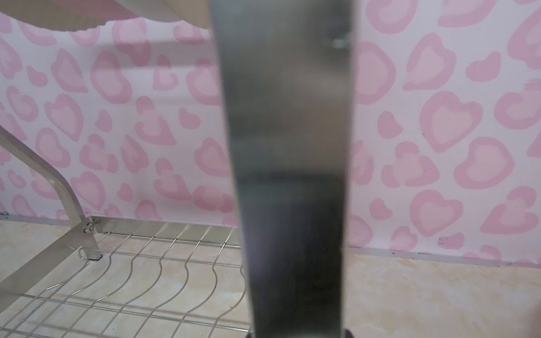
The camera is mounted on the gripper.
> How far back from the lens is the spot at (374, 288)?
37.6 cm
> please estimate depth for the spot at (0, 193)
66.2 cm
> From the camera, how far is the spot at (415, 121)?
38.1 cm
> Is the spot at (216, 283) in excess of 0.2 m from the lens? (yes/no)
Yes
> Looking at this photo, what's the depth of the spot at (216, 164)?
49.0 cm
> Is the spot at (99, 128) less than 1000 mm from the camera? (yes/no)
Yes
